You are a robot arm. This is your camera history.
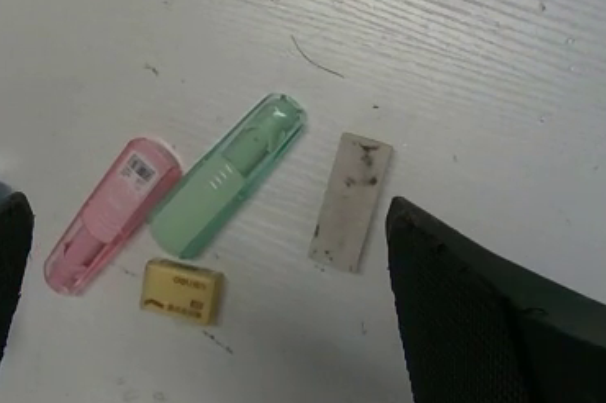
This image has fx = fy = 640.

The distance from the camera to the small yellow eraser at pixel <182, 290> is 0.28 meters.
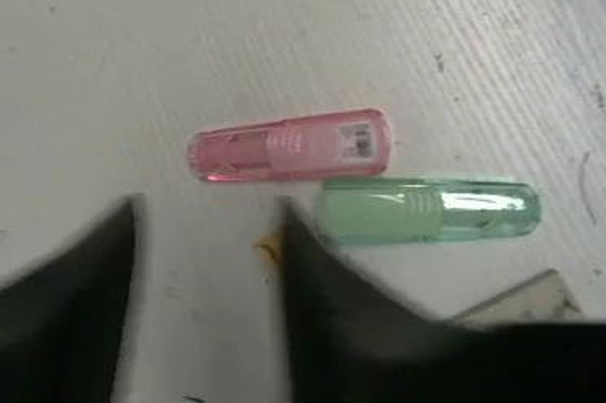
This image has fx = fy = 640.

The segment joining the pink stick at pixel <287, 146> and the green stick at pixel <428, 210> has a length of 0.06 meters.
